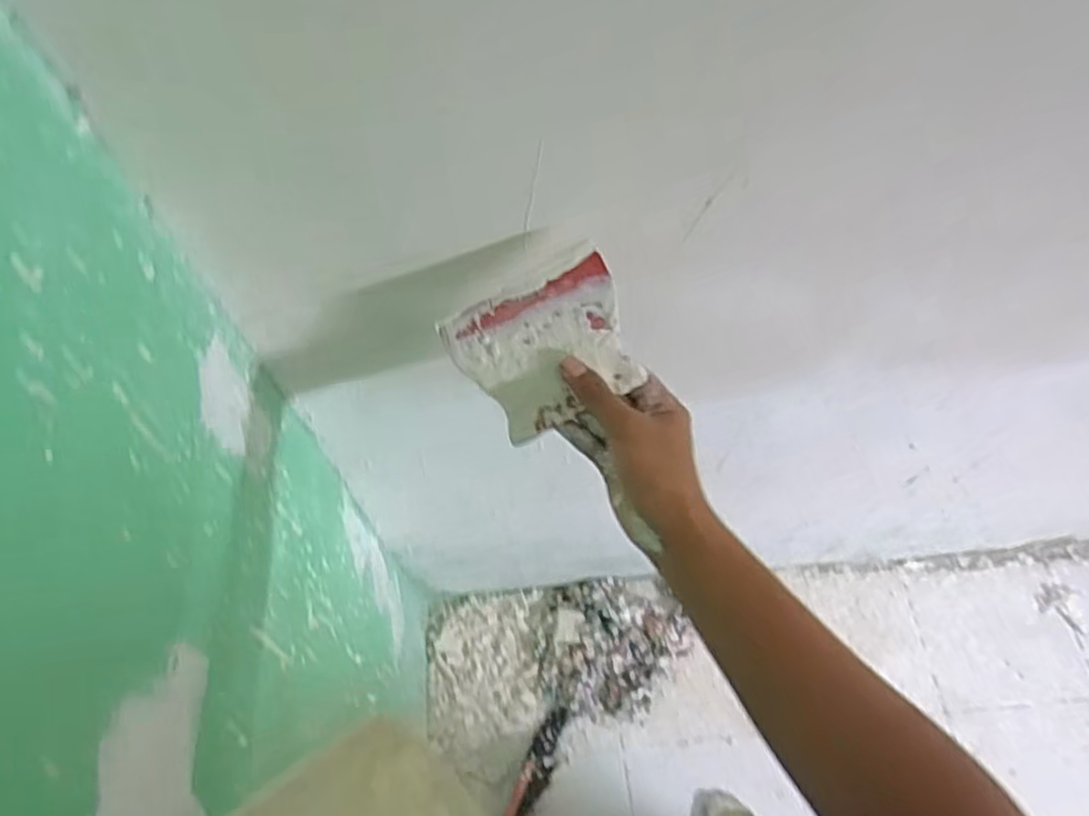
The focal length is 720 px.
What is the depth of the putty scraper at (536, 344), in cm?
49.8
